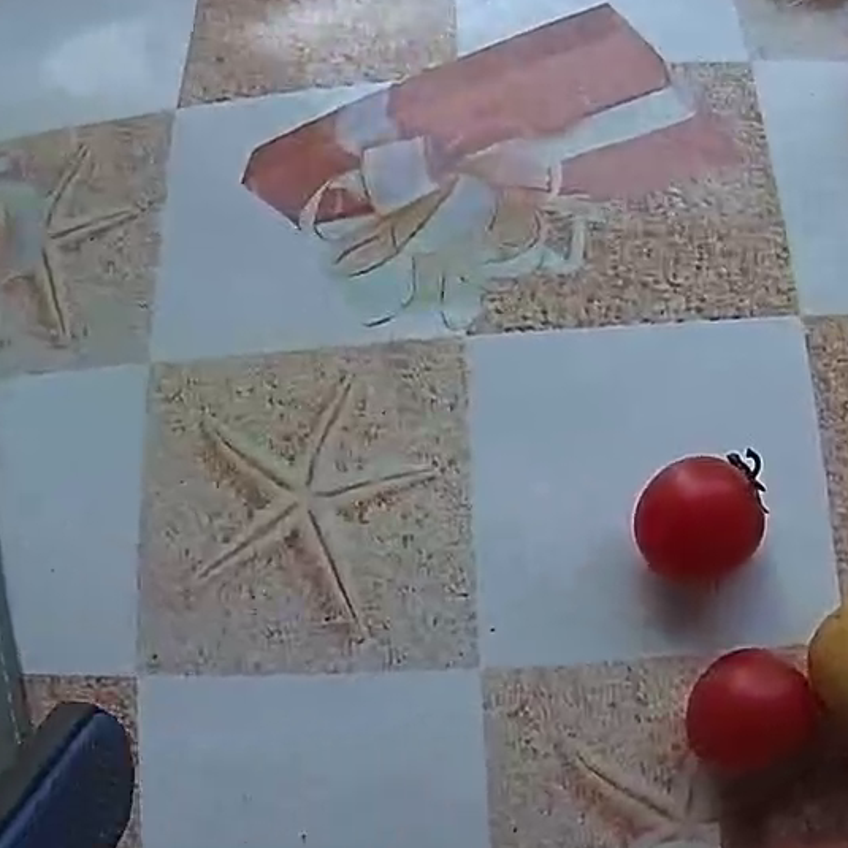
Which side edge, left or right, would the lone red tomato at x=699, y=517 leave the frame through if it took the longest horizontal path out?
left
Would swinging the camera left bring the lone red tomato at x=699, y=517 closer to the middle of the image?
no
